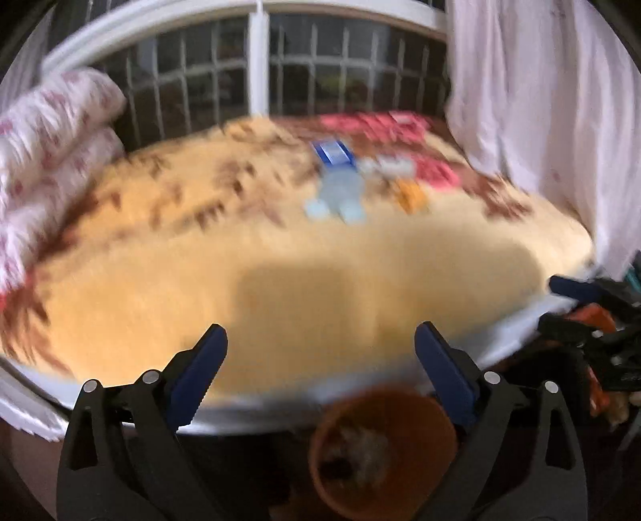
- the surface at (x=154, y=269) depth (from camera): 20cm
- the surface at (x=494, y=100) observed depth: 47cm
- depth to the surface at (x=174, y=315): 17cm
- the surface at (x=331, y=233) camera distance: 26cm
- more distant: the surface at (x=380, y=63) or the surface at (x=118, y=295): The surface at (x=380, y=63)
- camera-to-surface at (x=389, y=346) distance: 18cm
